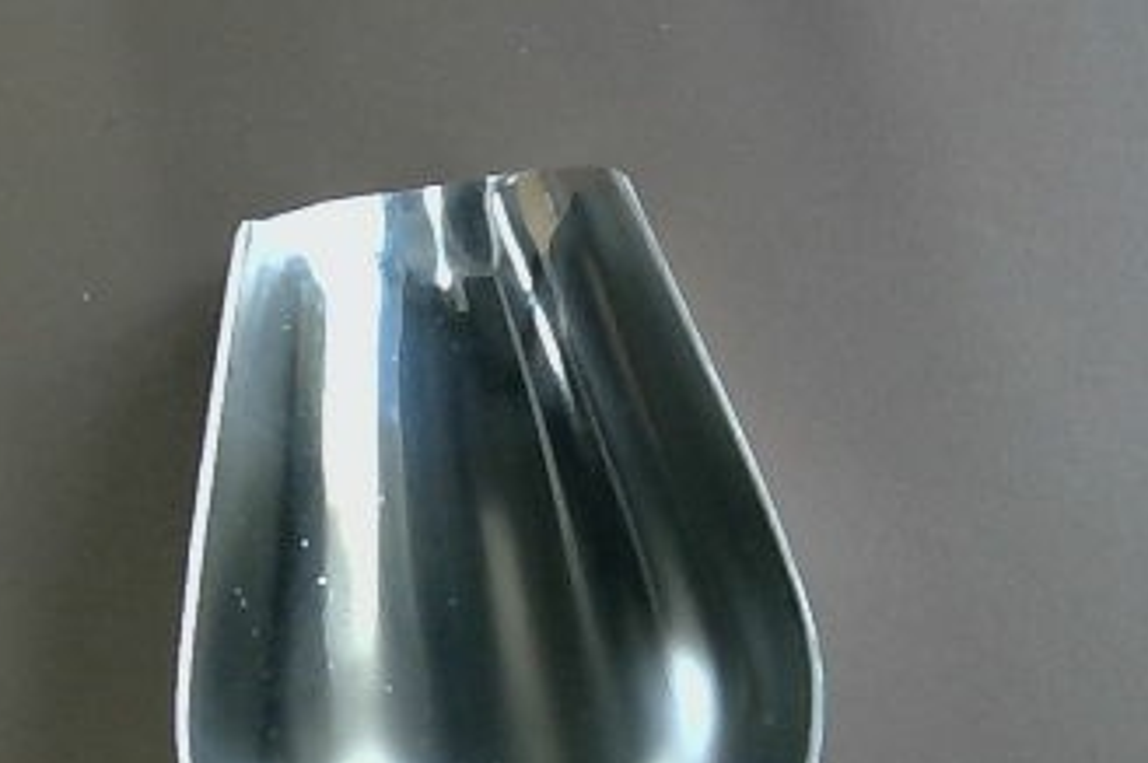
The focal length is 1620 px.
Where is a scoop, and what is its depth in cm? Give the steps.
Pixel: (498, 670)
Opposite edges: (180, 698), (817, 698)
Apparent span = 817 - 180 = 637 px
Real span ≈ 9.7 cm
Depth = focal length × real span / apparent span = 1620 × 9.7 / 637 = 24.7 cm
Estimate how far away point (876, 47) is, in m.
0.31
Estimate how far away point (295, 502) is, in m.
0.27
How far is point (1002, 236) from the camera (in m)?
0.30
